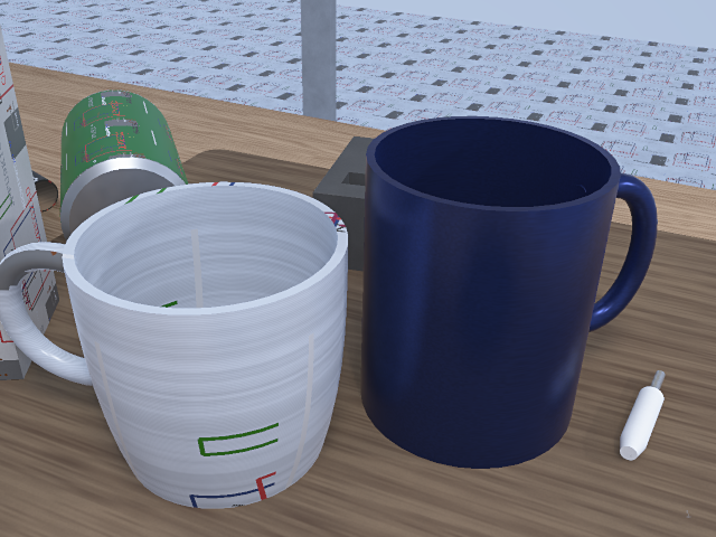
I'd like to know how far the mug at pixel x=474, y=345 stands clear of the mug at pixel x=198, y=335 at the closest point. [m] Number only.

0.010

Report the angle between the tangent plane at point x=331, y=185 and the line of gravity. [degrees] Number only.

90

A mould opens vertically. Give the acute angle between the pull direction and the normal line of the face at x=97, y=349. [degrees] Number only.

89

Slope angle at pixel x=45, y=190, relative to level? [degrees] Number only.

90

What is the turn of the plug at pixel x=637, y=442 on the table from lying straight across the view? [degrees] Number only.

59

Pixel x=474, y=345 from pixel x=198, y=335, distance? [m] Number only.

0.093

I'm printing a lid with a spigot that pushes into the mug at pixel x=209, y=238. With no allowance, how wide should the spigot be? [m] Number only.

0.086

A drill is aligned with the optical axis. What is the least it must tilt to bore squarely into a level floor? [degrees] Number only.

60

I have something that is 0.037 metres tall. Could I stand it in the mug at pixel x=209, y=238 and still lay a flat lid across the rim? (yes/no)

Yes.

